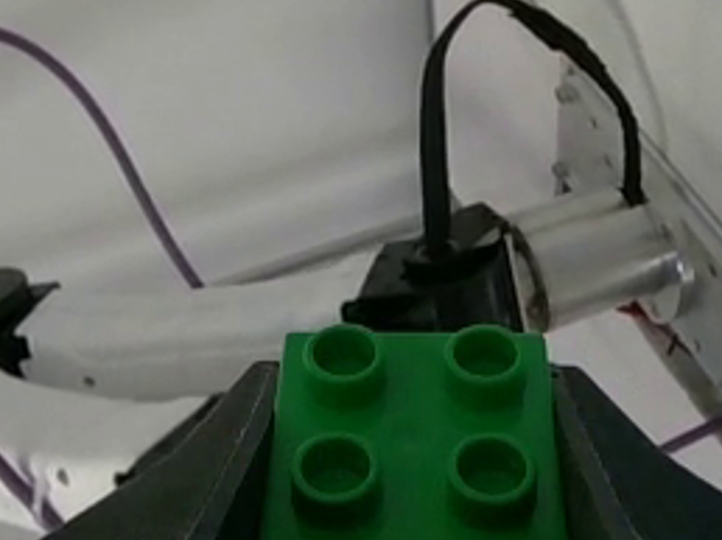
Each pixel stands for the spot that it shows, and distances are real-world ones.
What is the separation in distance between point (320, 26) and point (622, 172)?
1.191 ft

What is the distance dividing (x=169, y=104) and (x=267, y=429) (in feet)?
2.54

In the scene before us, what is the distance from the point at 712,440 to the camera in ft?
1.97

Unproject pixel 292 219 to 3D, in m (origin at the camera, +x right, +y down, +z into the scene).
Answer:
(-0.060, -0.046, 0.999)

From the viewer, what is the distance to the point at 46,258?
94.0 centimetres

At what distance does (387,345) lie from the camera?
0.431ft

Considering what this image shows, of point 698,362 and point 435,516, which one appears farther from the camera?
point 698,362

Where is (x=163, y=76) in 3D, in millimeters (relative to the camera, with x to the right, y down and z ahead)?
(-148, -147, 842)

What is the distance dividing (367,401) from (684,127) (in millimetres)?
440

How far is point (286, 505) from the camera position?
113 millimetres

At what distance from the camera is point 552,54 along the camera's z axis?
0.63 meters

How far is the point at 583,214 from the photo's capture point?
0.56 meters

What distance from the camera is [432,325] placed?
1.710 ft

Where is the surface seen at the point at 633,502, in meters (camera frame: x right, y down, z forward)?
(0.023, 0.019, 0.091)

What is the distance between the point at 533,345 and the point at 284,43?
0.75 meters

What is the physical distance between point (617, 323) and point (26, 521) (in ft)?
1.16

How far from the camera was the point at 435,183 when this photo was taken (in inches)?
21.42

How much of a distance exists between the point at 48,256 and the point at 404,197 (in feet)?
1.04

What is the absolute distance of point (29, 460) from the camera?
1.615ft
